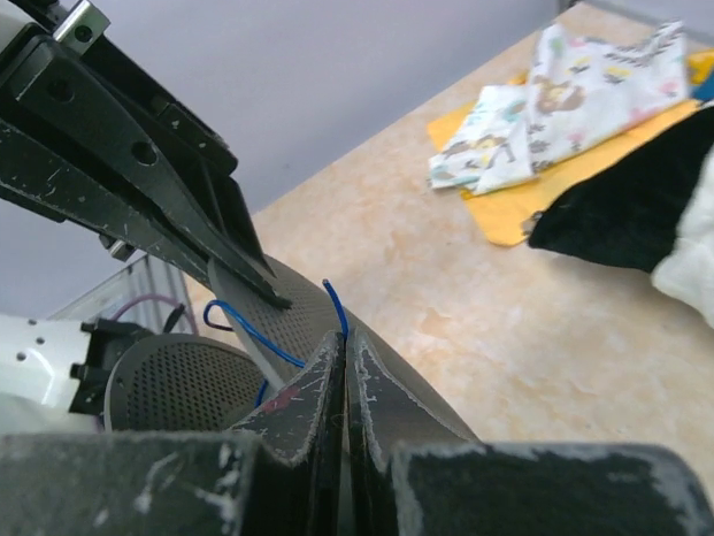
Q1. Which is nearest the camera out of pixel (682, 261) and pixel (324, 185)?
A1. Pixel (682, 261) is the nearer one.

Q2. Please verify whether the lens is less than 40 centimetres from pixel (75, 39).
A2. yes

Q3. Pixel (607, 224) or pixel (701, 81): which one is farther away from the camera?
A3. Pixel (701, 81) is further.

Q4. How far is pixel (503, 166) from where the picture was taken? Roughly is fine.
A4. I'd say 56 centimetres.

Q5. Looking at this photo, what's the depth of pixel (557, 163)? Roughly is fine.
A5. Roughly 55 centimetres.

